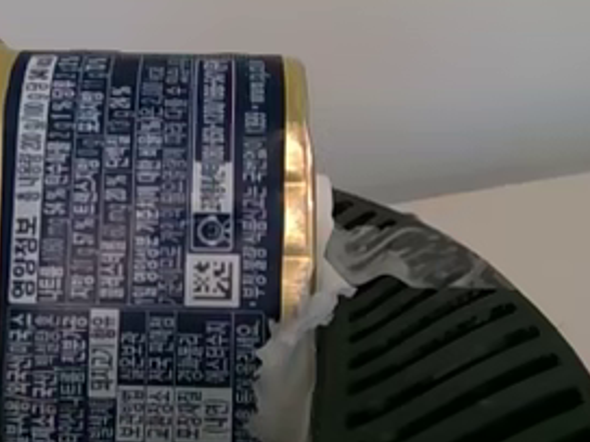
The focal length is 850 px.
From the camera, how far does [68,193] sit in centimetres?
10.0

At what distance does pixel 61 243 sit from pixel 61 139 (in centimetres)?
1.3

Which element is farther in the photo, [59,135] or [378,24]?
[378,24]

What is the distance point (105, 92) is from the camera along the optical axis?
0.103 m

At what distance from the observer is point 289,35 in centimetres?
41.7

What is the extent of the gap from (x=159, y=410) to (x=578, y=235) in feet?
1.239

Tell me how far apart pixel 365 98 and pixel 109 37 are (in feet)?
0.491

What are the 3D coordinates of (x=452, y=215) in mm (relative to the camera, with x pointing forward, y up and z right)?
(437, 3, 77)

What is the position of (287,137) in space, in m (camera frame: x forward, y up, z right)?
(0.105, 0.010, -0.001)

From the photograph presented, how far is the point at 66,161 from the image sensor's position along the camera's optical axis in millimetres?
101

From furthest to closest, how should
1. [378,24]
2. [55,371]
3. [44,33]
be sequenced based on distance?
[378,24] > [44,33] > [55,371]

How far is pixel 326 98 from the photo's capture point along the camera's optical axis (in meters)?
0.448

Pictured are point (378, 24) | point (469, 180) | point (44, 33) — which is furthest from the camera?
point (469, 180)

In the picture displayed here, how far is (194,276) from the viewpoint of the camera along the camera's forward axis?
10.1 cm

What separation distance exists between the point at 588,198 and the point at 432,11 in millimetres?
133

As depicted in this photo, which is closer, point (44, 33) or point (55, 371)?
point (55, 371)

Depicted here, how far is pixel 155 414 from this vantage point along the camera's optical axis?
100mm

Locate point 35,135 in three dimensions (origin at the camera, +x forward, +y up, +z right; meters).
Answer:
(0.100, 0.010, -0.032)

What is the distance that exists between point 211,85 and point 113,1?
280 millimetres

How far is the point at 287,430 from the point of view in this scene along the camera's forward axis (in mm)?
102

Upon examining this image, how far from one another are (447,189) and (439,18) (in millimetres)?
113

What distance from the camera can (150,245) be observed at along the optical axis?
10.1cm

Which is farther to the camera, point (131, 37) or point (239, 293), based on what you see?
point (131, 37)
